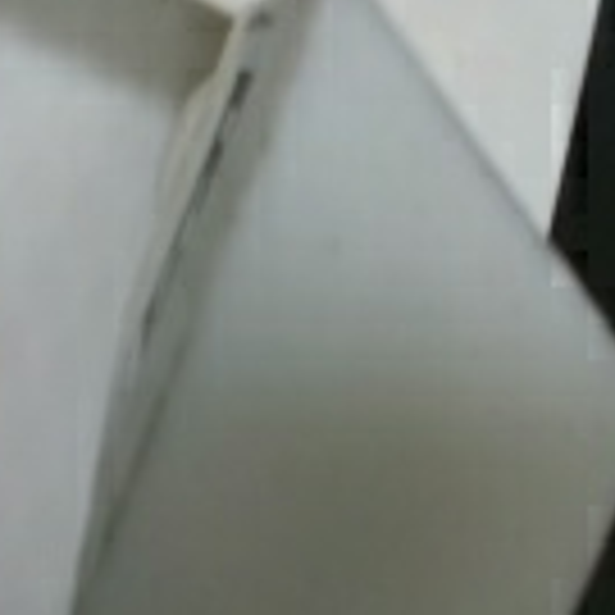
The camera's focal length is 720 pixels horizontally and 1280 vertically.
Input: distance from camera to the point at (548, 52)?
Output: 116 millimetres.
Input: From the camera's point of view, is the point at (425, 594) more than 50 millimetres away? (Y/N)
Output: Y.
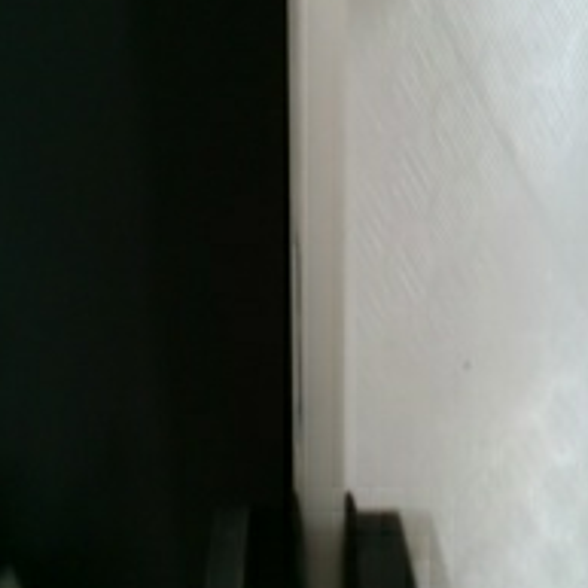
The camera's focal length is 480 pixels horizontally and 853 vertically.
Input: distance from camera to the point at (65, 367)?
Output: 109 millimetres.
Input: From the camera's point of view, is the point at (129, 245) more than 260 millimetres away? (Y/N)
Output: N.
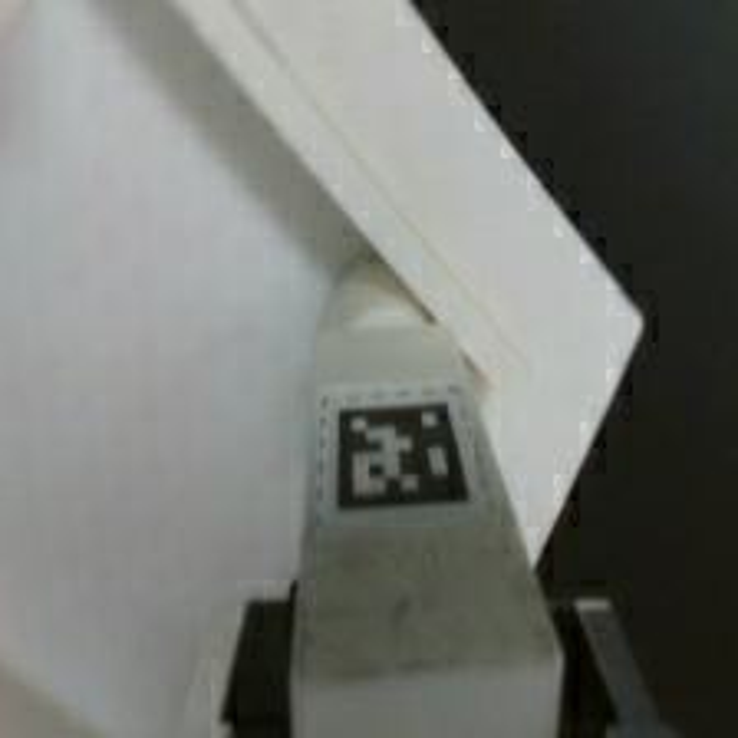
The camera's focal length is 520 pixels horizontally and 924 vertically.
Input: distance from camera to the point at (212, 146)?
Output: 135 millimetres.
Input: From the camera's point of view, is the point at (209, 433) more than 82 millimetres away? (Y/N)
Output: Y.
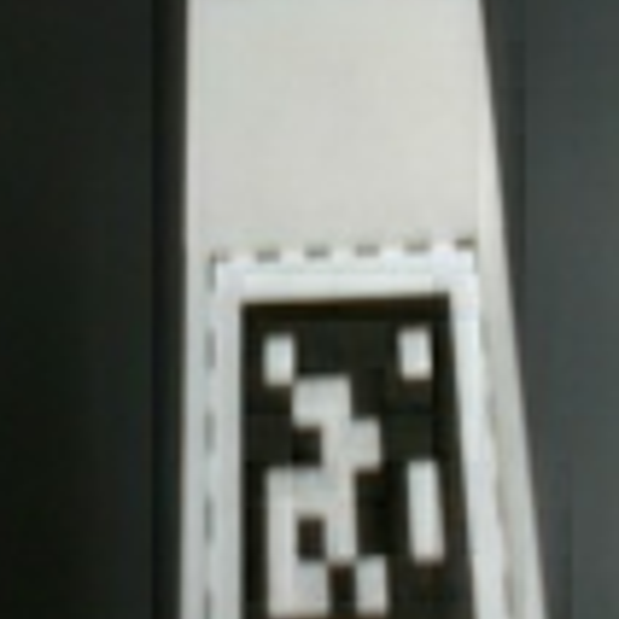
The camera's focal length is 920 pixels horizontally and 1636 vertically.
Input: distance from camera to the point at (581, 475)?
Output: 196 millimetres.
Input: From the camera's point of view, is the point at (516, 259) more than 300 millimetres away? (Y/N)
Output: N.
